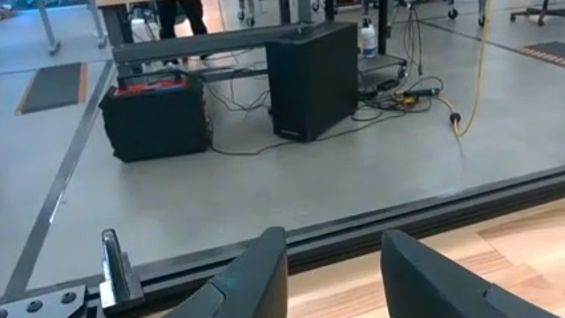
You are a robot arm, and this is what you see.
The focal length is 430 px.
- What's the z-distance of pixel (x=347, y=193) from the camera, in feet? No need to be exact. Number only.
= 7
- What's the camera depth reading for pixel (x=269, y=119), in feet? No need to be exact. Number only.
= 9
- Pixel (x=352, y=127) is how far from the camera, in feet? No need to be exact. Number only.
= 9
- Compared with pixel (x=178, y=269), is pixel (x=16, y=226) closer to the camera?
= no
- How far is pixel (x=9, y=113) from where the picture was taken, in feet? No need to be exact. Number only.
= 11
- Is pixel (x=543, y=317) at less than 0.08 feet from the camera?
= no
